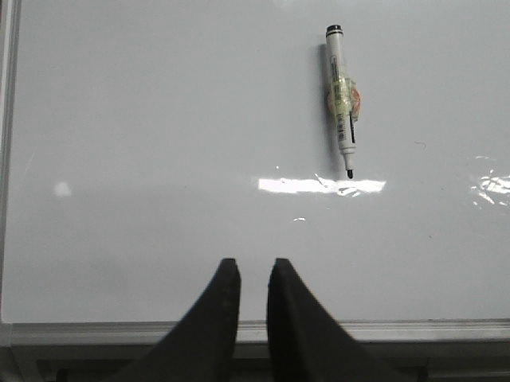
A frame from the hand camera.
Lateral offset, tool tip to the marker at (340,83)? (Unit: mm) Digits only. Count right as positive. +77
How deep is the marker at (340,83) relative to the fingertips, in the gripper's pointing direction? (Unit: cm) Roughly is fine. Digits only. 25
